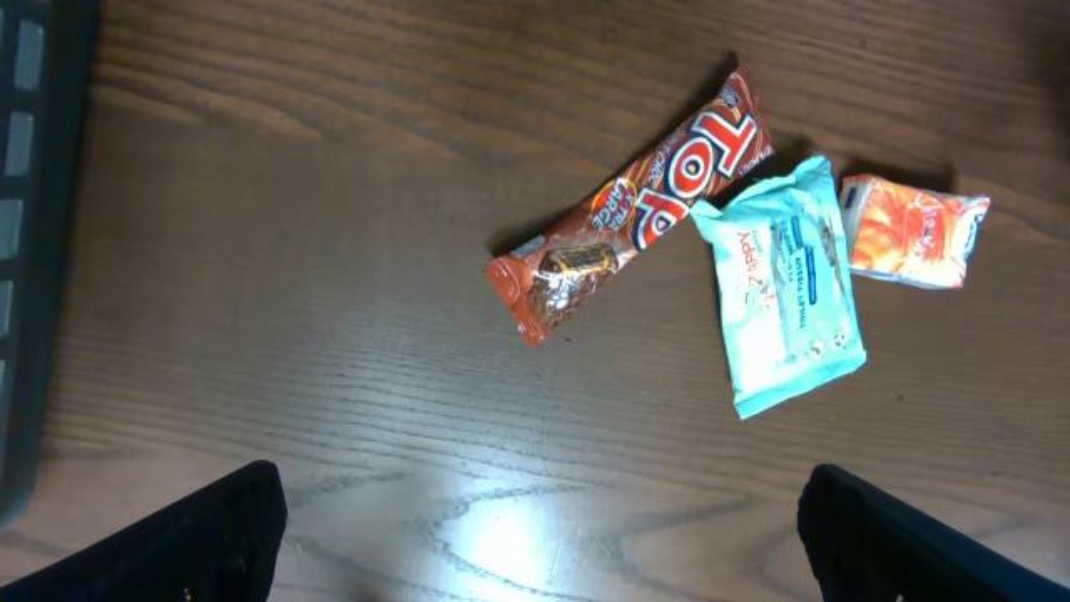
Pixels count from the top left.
- the teal packet at [774, 234] len: 11.9 centimeters
- the teal packet at [774, 234] width across: 6.9 centimeters
- the teal packet at [774, 234] z distance from camera: 27.9 centimeters
